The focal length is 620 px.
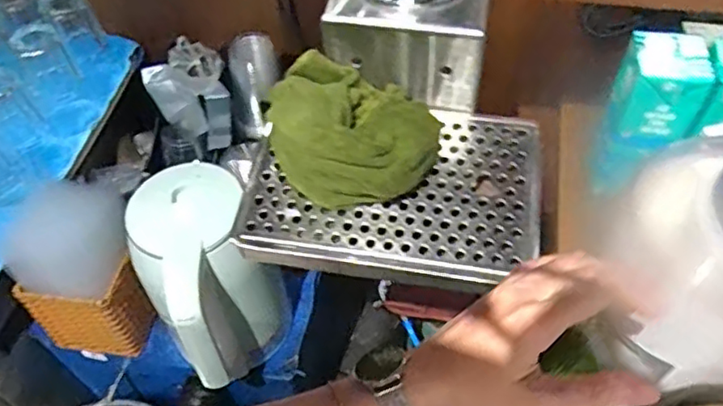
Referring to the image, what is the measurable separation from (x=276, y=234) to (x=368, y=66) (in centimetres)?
15.8

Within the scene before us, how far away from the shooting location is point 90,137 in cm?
88.6

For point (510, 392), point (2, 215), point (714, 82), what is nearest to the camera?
point (510, 392)

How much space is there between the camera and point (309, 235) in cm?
48.6

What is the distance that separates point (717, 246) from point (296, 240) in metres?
0.361

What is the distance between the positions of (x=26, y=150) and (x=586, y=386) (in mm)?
768

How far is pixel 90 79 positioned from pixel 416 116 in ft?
2.030

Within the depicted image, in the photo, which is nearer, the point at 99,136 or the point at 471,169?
the point at 471,169

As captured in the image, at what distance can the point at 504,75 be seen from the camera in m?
0.847

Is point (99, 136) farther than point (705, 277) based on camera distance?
Yes

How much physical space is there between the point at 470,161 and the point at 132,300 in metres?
0.477

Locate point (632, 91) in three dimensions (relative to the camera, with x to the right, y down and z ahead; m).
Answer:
(0.290, -0.119, 0.659)

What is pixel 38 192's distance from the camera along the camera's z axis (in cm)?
75.5

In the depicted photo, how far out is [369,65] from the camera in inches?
20.13

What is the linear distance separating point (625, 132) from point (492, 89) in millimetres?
219

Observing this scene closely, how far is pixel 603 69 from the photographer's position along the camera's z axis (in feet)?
2.780

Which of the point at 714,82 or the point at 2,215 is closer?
the point at 714,82

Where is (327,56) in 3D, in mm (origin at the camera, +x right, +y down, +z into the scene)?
(-28, -121, 508)

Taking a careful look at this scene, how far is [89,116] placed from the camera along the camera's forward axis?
87.1cm

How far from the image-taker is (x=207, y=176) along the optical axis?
69.5 centimetres

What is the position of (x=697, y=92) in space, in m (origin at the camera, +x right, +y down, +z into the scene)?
(0.344, -0.113, 0.631)

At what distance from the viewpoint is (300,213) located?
1.630 ft

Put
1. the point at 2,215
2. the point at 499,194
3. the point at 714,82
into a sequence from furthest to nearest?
the point at 2,215, the point at 714,82, the point at 499,194
